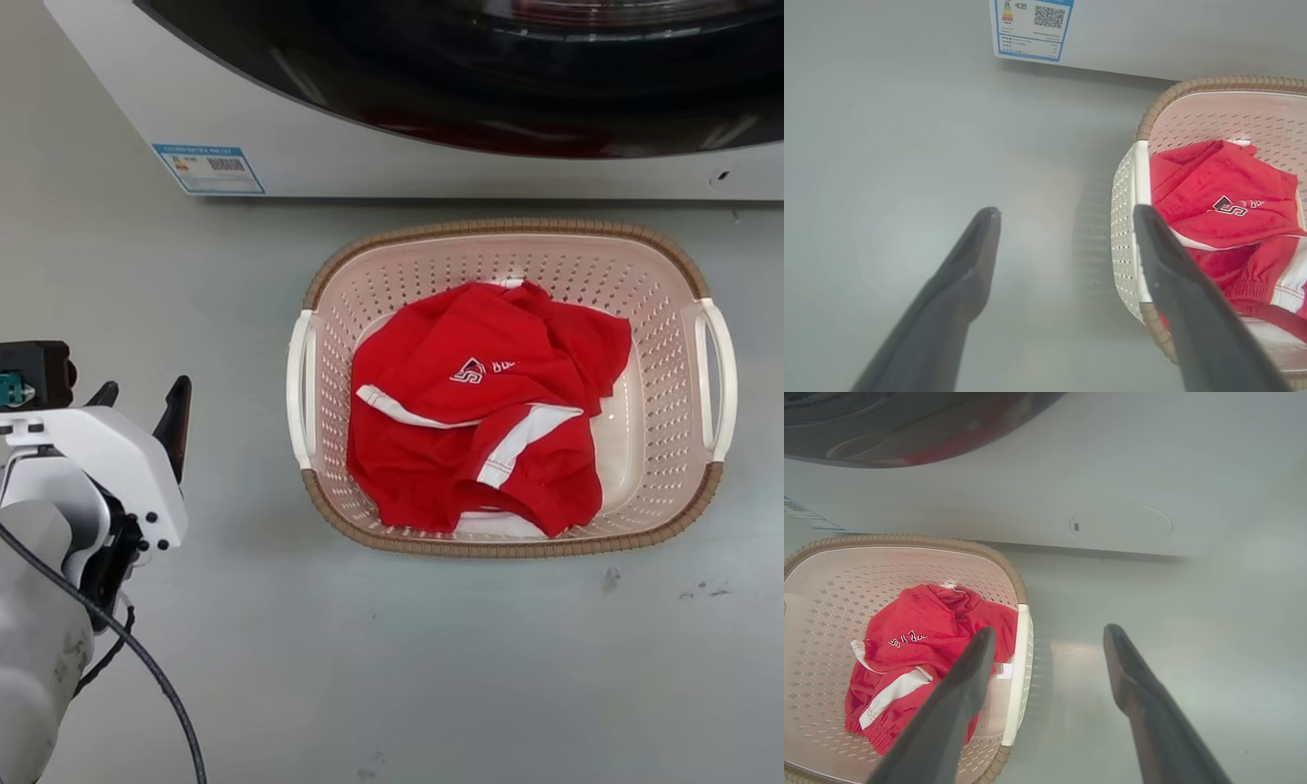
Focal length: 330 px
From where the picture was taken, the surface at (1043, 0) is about 11.0 inches away.
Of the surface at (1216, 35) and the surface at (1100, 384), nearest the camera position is the surface at (1216, 35).
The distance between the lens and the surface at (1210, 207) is 12.9 inches.
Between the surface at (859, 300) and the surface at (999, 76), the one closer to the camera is the surface at (859, 300).
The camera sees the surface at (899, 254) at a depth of 14.1 inches.
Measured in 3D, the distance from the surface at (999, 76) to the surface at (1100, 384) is 14.4 inches.
